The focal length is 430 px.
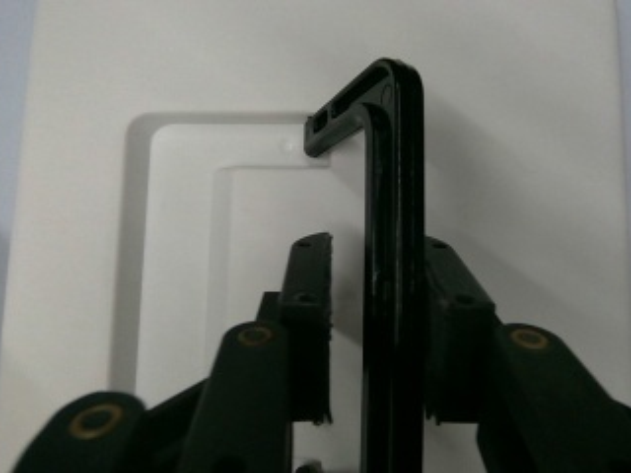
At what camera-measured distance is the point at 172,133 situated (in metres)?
0.13

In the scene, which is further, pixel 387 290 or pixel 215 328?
pixel 215 328

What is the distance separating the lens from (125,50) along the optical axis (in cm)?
13.2

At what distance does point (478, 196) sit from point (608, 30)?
6.7 cm

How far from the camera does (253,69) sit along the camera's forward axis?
0.13 m

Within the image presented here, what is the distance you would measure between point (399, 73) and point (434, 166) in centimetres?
6.2

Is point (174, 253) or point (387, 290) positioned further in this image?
point (174, 253)

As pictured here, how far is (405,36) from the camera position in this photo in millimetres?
132

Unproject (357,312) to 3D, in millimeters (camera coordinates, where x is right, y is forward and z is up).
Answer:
(11, 109, -19)

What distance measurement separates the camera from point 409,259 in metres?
0.07

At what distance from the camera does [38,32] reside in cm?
13.2

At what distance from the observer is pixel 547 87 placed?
130 millimetres

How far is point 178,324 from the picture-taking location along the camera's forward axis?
12.7cm

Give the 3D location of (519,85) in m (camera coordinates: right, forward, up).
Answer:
(0.063, 0.130, 0.047)

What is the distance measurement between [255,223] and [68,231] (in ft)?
0.18

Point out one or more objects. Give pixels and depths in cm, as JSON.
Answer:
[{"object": "lid", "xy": [521, 148], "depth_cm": 12.9}]

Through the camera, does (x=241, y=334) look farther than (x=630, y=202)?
No

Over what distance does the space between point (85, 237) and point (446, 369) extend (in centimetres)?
10.8
